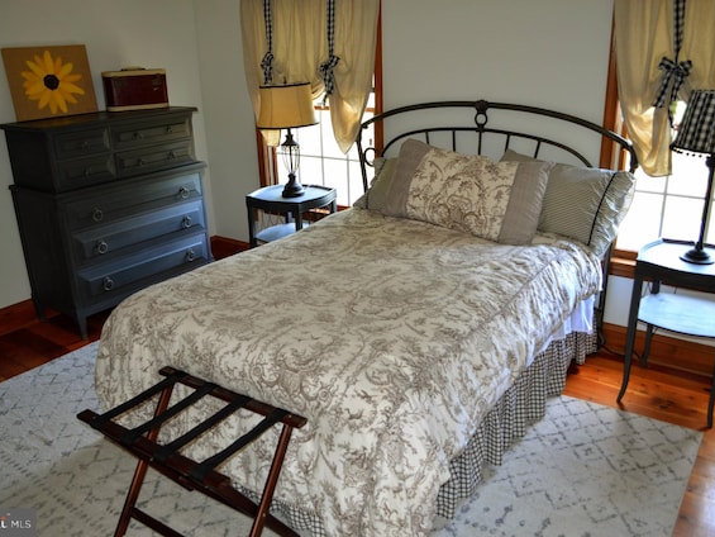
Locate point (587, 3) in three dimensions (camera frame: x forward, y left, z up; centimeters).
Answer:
(298, -107, 124)

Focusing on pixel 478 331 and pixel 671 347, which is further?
pixel 671 347

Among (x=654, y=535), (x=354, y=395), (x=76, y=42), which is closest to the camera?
(x=354, y=395)

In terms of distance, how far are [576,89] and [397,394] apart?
205cm

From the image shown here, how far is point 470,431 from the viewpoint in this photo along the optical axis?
1984 mm

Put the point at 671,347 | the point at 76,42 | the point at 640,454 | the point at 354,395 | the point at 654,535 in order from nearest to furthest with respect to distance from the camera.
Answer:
the point at 354,395 < the point at 654,535 < the point at 640,454 < the point at 671,347 < the point at 76,42

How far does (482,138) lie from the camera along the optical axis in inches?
136

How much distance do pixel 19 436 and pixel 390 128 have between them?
97.2 inches

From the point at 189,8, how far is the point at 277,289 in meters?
2.83

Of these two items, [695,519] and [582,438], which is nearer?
[695,519]

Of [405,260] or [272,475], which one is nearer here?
[272,475]

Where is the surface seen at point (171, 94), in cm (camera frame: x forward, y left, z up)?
(436, 127, 119)

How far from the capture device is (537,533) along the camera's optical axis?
214 centimetres

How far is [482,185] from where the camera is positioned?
2.94 m

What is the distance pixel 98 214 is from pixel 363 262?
1.72m

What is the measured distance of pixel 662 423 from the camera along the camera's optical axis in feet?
8.93

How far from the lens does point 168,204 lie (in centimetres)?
392

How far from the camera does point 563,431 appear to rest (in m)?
2.68

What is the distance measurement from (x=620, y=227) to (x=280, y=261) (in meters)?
1.76

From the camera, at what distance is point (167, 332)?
7.26 feet

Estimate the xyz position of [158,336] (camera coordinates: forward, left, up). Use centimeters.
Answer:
(224, 70, -24)

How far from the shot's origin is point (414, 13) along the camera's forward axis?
3.45 meters

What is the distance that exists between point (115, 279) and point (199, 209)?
73 centimetres
